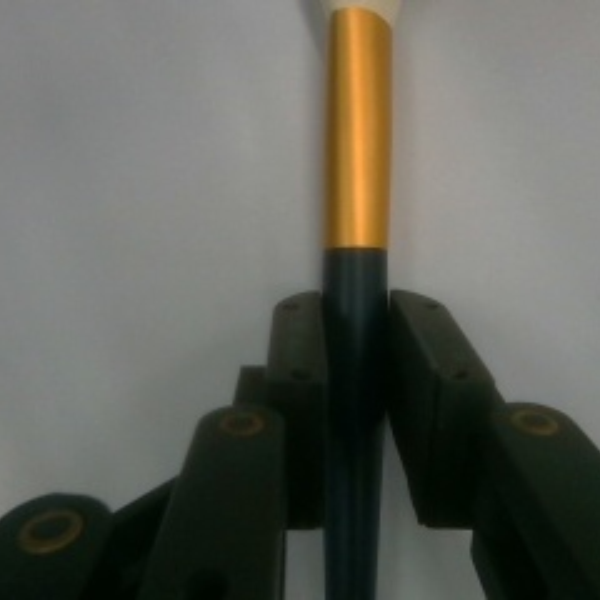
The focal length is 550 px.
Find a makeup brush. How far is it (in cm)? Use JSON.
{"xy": [358, 163], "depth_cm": 8.8}
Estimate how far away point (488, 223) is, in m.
0.114
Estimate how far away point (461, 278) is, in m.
0.113
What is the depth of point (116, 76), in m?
0.119
